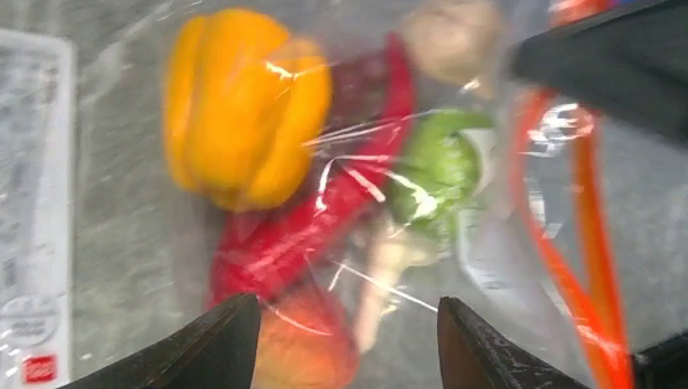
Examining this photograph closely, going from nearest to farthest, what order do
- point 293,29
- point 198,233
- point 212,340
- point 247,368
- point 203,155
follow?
point 212,340 → point 247,368 → point 203,155 → point 198,233 → point 293,29

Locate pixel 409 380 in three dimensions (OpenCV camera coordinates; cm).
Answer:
(4.4, 12.5, 36.8)

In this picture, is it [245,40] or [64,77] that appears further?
[64,77]

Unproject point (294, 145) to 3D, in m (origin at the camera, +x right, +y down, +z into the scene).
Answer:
(-0.021, -0.021, 0.246)

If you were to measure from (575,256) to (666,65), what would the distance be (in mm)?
270

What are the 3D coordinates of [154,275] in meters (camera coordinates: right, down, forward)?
(-0.099, 0.043, 0.297)

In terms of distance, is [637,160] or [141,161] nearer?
[141,161]

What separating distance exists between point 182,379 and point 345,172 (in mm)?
186

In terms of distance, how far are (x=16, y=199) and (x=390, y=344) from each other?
0.746 feet

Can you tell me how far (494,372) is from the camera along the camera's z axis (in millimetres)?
87

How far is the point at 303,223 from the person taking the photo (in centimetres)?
26.9

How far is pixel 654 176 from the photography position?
48.5cm

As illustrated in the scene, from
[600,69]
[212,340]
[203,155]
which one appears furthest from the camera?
[203,155]

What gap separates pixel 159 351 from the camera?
100mm

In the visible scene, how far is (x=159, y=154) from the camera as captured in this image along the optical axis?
29.9cm

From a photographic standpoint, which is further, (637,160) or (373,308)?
(637,160)

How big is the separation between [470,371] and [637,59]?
6.09 inches

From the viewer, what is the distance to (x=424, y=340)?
374mm

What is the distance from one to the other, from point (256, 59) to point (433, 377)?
24.9cm

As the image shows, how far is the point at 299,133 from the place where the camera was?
0.246 m

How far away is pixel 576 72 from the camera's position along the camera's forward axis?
209 mm

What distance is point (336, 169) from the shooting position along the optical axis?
268mm

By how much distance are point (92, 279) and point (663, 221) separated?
1.525 ft
